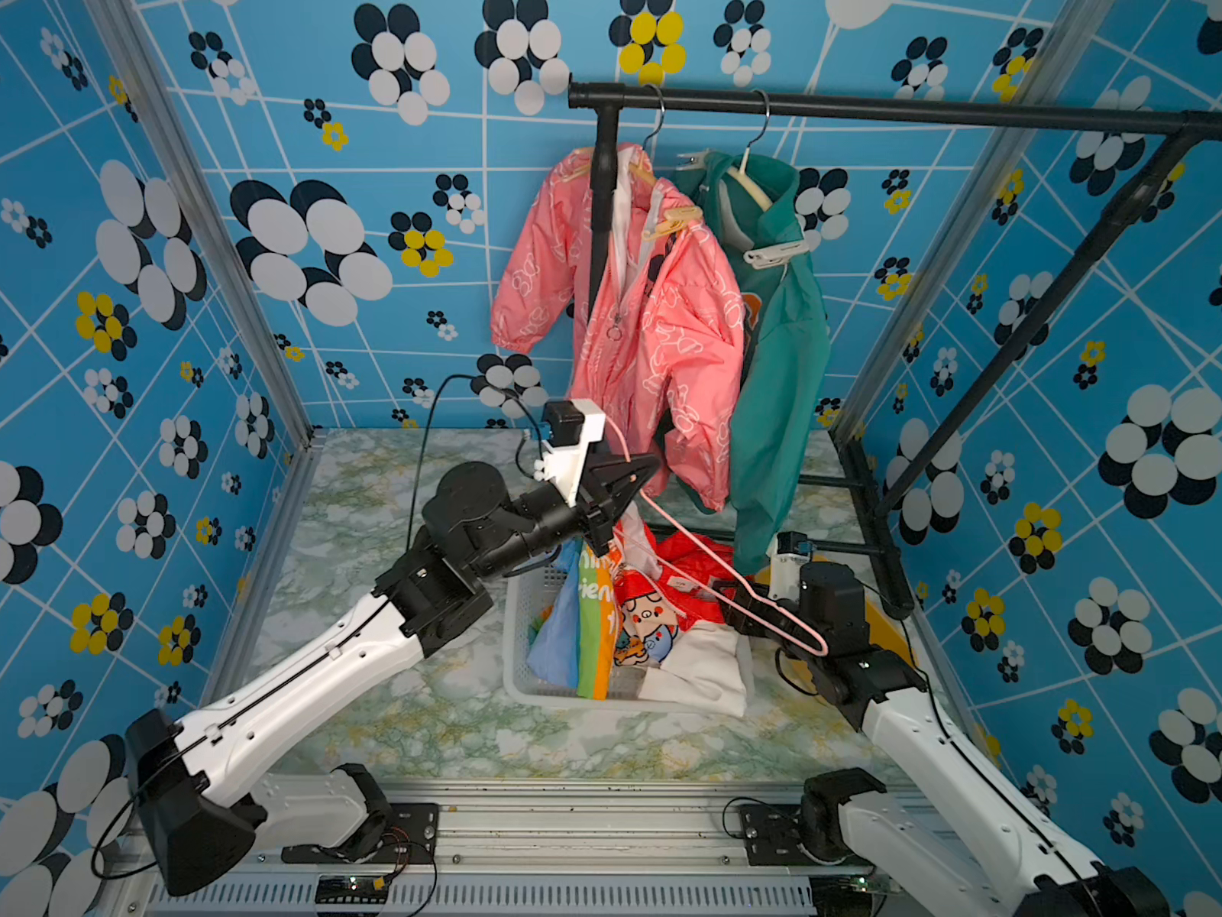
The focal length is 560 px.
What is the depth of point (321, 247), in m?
0.952
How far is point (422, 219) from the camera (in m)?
0.915
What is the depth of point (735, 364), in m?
0.641
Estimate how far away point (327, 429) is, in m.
1.242
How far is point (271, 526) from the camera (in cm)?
114.0
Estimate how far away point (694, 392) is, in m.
0.654
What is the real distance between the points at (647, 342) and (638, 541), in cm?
29.9
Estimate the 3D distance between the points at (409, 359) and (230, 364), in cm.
32.1
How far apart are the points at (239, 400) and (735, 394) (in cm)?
86.4
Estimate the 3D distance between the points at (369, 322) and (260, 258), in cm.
20.3
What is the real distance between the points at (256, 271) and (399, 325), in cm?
25.4
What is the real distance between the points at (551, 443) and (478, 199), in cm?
59.9
